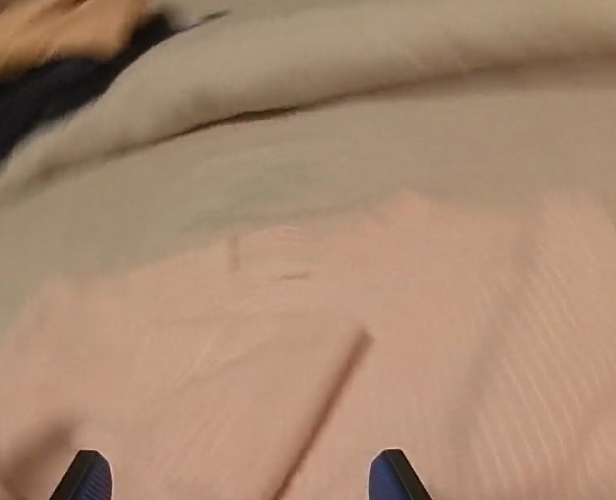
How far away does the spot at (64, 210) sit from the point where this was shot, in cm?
around 52.6 centimeters

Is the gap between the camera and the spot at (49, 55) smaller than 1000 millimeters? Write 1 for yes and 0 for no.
1

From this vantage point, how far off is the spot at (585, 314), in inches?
around 7.3 inches

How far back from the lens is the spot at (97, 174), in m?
around 0.561 meters

